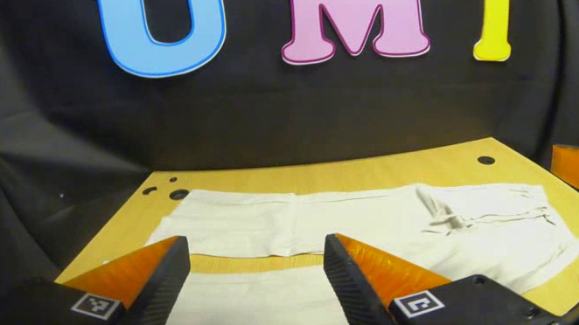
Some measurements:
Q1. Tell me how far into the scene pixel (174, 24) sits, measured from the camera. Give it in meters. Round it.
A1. The camera is 0.48 m from pixel (174, 24).

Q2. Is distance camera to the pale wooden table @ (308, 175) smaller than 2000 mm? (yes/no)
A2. Yes.

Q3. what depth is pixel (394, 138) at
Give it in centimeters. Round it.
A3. 71 cm or so.

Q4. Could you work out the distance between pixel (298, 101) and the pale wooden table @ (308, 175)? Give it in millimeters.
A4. 226 mm or so.

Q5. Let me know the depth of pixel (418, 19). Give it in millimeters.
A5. 502 mm or so.

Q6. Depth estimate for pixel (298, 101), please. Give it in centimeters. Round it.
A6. Somewhere near 63 cm.

